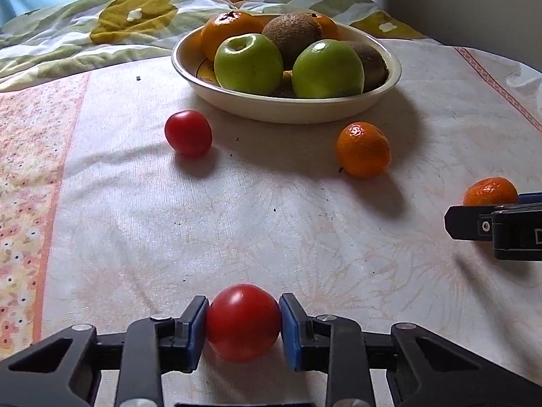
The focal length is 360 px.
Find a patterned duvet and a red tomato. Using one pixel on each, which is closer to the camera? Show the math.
Patterned duvet: pixel (32, 31), depth ≈ 94.7 cm
Red tomato: pixel (243, 321), depth ≈ 13.2 cm
Comparison: 13.2 < 94.7
Closer to the camera: red tomato
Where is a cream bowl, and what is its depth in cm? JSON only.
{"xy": [347, 110], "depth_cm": 24.9}
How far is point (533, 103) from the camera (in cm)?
31.0
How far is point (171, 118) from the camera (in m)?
0.24
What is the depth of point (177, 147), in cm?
23.8
